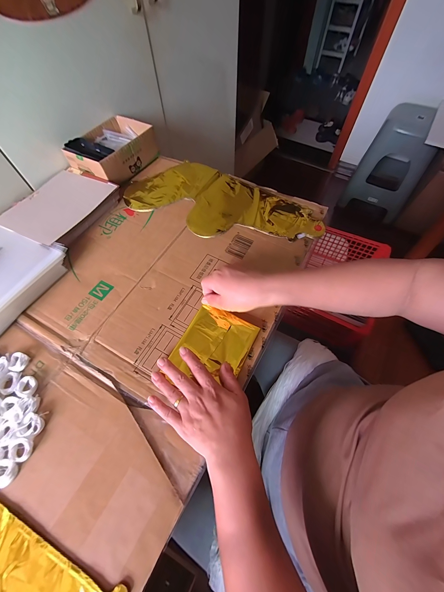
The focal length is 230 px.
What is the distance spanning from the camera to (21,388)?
13.16 inches

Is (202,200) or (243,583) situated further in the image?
(202,200)

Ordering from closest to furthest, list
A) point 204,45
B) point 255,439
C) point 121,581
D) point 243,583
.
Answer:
point 243,583
point 121,581
point 255,439
point 204,45

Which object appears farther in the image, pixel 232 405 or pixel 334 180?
pixel 334 180

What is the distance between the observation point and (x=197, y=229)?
486 mm

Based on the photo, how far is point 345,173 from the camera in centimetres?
208.7

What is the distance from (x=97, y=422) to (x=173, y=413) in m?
0.111

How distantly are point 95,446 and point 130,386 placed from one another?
0.264 ft

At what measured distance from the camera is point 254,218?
1.655 feet

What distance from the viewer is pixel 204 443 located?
0.274 m

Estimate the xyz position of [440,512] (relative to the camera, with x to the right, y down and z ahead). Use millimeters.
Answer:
(151, 150, 161)

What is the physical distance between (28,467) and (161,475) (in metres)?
0.169

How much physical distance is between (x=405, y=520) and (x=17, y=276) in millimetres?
588

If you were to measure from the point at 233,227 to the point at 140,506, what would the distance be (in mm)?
470

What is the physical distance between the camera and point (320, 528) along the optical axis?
0.916 feet

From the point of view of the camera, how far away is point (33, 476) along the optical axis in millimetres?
291

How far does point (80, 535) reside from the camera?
266 mm

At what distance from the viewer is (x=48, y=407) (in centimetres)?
32.9

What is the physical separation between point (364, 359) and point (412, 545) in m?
0.667

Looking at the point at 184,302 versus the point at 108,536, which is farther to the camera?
the point at 184,302

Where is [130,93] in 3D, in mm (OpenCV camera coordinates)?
(-266, -588, 676)

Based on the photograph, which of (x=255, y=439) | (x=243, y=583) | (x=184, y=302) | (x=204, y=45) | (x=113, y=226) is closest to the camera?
(x=243, y=583)

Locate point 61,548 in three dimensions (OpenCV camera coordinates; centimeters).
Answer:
(-18.0, 28.3, 26.1)
